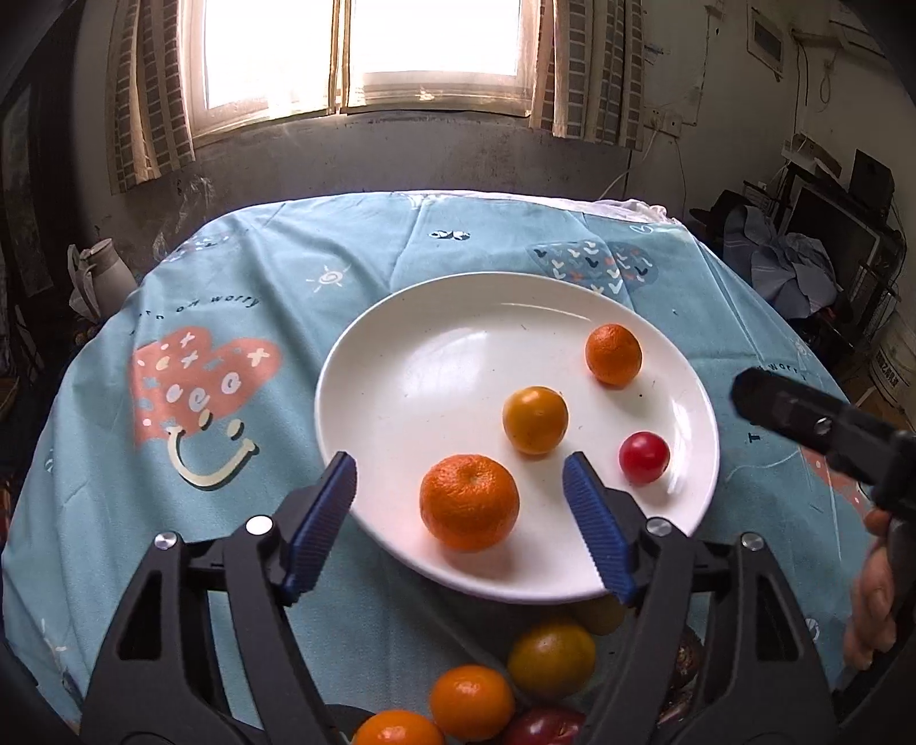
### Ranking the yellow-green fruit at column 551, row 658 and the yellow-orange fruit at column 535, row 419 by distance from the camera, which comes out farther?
The yellow-orange fruit is the farther one.

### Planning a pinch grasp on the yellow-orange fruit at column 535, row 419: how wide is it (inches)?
It measures about 1.5 inches.

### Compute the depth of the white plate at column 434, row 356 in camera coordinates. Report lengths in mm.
Its depth is about 257 millimeters.

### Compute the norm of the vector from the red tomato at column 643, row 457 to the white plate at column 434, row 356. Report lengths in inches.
6.2 inches or so.

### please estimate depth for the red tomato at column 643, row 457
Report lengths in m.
I'd estimate 0.173 meters.

